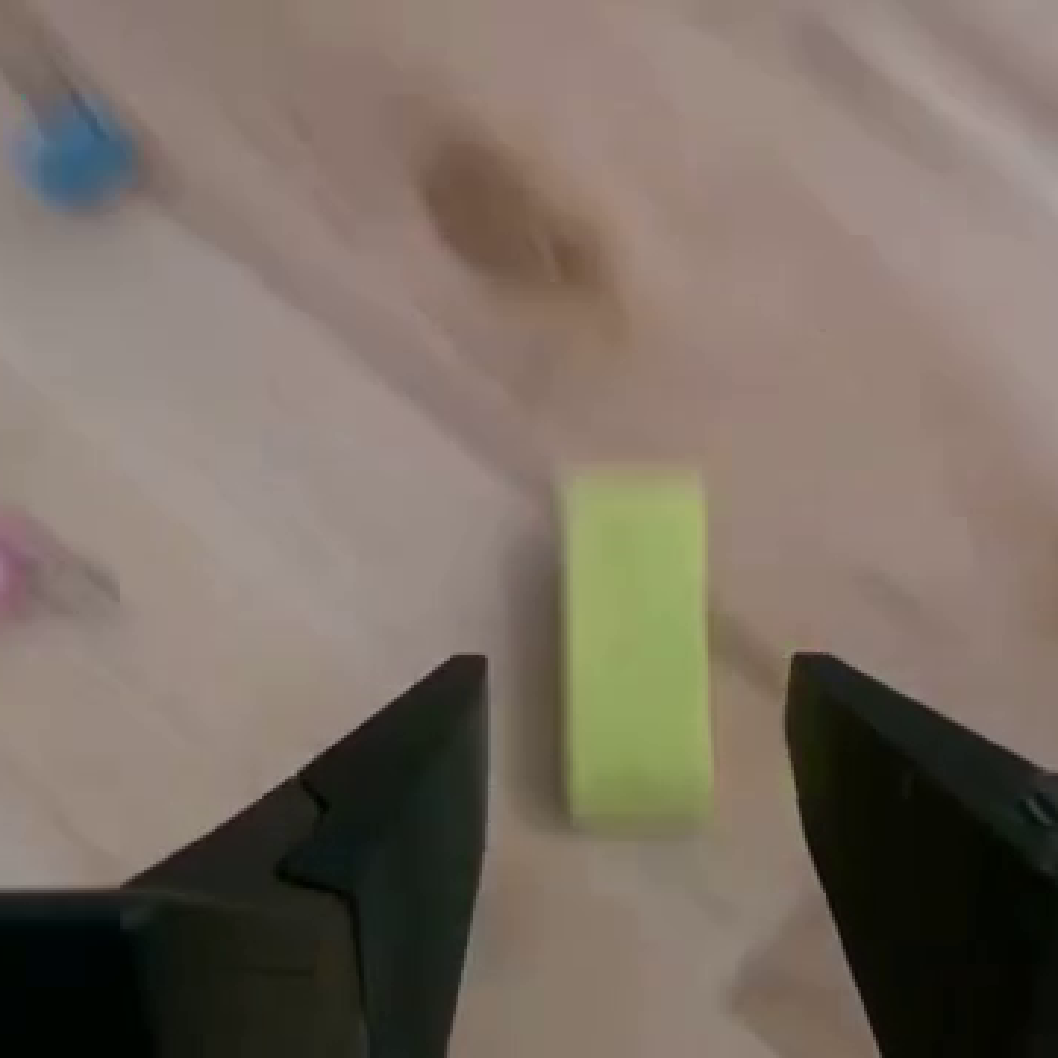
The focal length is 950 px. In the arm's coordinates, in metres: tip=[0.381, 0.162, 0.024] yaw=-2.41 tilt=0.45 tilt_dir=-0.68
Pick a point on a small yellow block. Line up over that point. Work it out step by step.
Small yellow block: at (636, 648)
Going straight down, the gripper lands at: (649, 679)
Offset right in the picture: about -0.002 m
Offset up in the picture: about 0.004 m
Picture right, in the arm's axes = (cos(yaw), sin(yaw)) = (cos(-2.41), sin(-2.41)) = (-0.744, -0.668)
Picture up, in the arm's axes = (-sin(yaw), cos(yaw)) = (0.668, -0.744)
Move = offset right * picture right + offset up * picture up = -0.002 * (-0.744, -0.668) + 0.004 * (0.668, -0.744) = (0.004, -0.002) m
New position = tip + move = (0.381, 0.162) + (0.004, -0.002) = (0.385, 0.160) m
Distance to move = sqrt(0.004^2 + (-0.002)^2) = 0.004 m
Lined up before the move (within 0.02 m)? 0.004 < 0.02, so yes
